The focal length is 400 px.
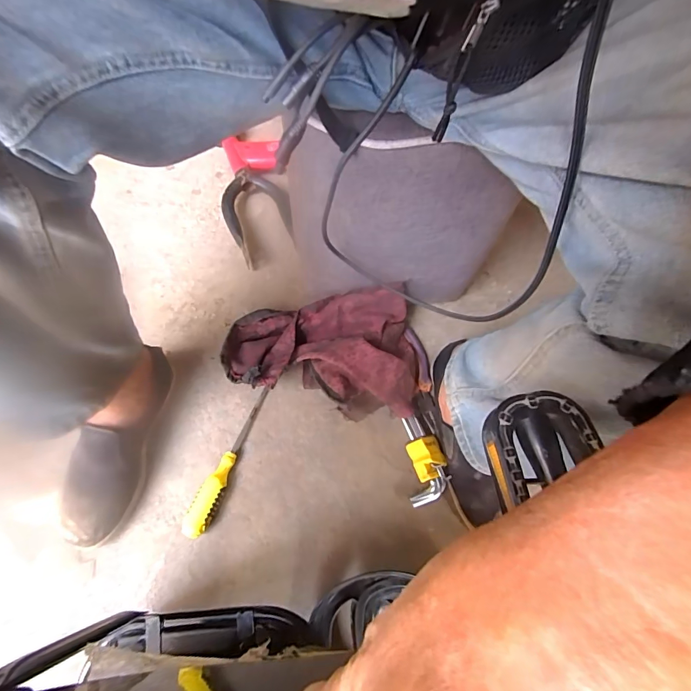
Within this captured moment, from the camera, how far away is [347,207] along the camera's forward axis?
435mm

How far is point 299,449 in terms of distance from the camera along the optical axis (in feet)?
1.749

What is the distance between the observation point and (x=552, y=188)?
28.1 cm

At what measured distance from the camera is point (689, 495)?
67mm

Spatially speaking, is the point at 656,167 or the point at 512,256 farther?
the point at 512,256

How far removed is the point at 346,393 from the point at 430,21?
0.420 metres

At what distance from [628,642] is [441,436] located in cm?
49.9

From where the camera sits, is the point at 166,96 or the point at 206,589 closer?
the point at 166,96

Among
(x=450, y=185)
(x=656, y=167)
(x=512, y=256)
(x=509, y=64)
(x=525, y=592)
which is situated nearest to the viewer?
(x=525, y=592)

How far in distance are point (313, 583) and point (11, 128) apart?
498mm

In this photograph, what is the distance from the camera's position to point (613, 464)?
78 millimetres

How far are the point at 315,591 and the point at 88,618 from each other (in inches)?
10.40

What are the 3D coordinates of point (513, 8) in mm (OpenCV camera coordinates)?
(94, -190, 233)

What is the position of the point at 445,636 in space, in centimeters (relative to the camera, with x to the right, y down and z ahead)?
(1.9, 5.6, 7.6)

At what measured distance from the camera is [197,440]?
0.543 meters

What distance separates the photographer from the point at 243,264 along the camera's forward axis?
27.58 inches

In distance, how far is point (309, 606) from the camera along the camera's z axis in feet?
1.483

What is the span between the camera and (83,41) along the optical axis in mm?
221

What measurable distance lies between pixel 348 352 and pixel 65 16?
393 mm

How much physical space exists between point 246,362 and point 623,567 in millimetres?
545

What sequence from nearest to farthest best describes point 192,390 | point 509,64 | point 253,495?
point 509,64, point 253,495, point 192,390

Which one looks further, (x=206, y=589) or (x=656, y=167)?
(x=206, y=589)

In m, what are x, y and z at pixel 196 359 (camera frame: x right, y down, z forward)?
(-0.234, 0.022, 0.607)
